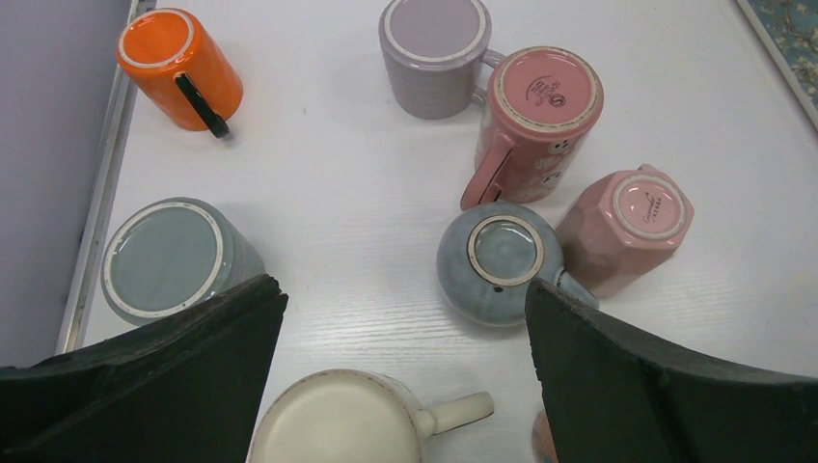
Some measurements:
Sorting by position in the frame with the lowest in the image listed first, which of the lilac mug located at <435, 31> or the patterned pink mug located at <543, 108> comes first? the patterned pink mug
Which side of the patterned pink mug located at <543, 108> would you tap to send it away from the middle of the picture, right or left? left
